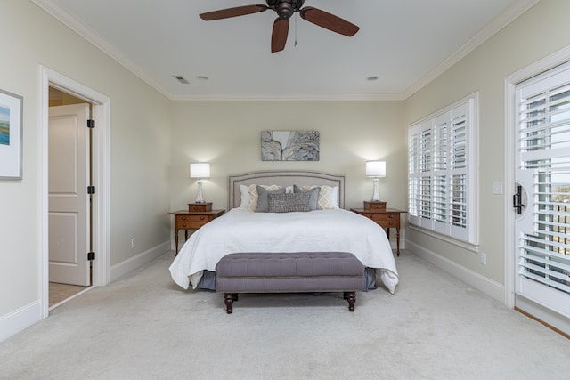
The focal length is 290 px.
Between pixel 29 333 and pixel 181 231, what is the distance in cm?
301

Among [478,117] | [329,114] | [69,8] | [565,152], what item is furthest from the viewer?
[329,114]

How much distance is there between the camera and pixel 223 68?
4.07m

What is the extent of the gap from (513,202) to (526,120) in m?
0.75

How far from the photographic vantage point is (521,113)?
8.61 feet

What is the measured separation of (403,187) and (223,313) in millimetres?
4012

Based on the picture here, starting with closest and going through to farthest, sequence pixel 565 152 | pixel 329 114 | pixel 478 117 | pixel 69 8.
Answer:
pixel 565 152, pixel 69 8, pixel 478 117, pixel 329 114

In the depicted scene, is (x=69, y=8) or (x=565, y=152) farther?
(x=69, y=8)

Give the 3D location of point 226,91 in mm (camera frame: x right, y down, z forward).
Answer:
(-1018, -1726, 5020)

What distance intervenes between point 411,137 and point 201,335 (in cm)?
442

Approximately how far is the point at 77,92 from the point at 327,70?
10.1 ft

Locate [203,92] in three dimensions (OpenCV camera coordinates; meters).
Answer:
(-1.45, -1.73, 5.13)

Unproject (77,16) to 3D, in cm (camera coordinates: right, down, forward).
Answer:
(-204, -171, 284)

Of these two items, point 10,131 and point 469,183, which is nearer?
point 10,131

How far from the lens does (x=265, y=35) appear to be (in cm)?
316

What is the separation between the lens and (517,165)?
105 inches

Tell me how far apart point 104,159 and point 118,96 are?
88cm

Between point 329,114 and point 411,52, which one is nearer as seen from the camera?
point 411,52

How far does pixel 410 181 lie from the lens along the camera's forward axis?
5027mm

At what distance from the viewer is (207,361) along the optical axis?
1.90 metres

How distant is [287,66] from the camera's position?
156 inches

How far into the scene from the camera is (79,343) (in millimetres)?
2133

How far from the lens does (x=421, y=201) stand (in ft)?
15.0
